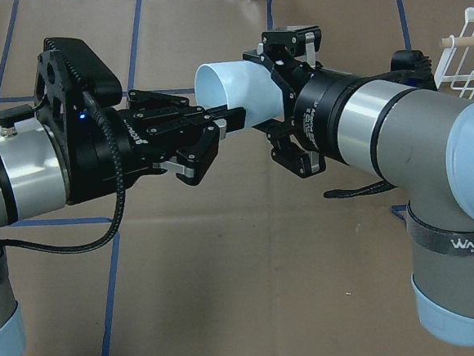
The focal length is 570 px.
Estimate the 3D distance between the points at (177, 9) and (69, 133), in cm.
72.8
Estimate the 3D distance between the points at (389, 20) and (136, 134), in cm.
69.4
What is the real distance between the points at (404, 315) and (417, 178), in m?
0.451
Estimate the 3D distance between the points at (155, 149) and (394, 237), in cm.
48.3
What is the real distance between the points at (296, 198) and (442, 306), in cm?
47.4
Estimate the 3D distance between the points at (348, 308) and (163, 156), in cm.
43.5
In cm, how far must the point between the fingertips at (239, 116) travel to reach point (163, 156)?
11.1
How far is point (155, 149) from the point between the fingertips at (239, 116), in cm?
11.1
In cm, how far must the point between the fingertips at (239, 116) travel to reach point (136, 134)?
11.2
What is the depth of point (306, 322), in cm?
80.9
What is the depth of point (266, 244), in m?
0.864
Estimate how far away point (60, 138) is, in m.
0.430
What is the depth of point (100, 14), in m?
1.081
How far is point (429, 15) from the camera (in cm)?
103.0
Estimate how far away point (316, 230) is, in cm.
86.5
